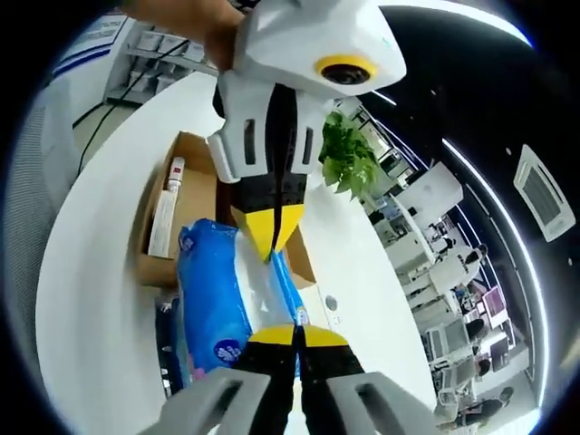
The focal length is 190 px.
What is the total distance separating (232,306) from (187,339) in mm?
41

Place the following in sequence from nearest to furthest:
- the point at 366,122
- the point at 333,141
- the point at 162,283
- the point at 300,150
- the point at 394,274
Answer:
the point at 300,150 → the point at 162,283 → the point at 333,141 → the point at 394,274 → the point at 366,122

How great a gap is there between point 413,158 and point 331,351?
21.213 feet

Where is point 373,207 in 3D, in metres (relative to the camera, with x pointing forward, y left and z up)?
(3.305, -1.372, 0.494)

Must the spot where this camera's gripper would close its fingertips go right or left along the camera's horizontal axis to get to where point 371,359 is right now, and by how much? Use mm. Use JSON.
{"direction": "right", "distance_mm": 179}

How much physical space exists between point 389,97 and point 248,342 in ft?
18.642

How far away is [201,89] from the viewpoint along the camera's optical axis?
699 millimetres

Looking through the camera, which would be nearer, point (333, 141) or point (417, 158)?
point (333, 141)

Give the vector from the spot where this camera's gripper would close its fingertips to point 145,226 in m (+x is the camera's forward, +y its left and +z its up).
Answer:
(0.042, 0.190, 0.066)

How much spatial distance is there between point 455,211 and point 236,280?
6886 millimetres

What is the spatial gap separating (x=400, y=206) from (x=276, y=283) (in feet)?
11.956

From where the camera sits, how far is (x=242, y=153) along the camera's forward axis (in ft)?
0.301

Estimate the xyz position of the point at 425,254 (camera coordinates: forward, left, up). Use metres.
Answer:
(2.566, -2.015, -0.309)

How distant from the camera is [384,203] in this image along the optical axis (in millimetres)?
3451

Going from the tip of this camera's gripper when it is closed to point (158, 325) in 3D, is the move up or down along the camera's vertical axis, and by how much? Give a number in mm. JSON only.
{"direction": "down", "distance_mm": 65}

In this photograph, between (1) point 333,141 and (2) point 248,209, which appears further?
(1) point 333,141

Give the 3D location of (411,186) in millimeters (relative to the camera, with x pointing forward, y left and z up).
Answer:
(4575, -3160, 1365)

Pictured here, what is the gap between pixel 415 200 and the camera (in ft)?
14.854

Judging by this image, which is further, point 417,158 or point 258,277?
point 417,158

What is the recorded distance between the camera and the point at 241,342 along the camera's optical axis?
0.094 meters

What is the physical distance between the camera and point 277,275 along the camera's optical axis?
5.16 inches

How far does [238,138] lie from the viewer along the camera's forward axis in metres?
0.086

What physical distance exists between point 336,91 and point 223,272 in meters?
0.125

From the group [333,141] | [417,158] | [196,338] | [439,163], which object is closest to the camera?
[196,338]

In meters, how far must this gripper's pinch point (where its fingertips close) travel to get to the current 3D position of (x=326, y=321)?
0.301

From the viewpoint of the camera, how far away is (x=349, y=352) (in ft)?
0.238

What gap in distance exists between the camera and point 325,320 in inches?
15.44
